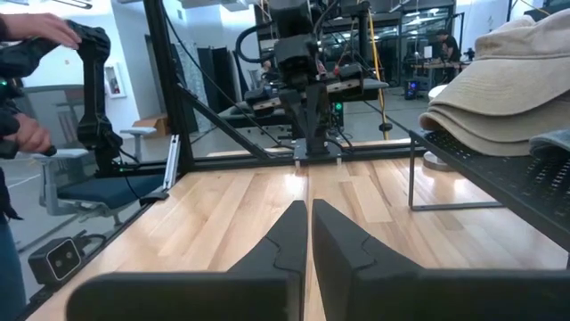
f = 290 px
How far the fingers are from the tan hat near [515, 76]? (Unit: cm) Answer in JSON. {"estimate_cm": 35.3}
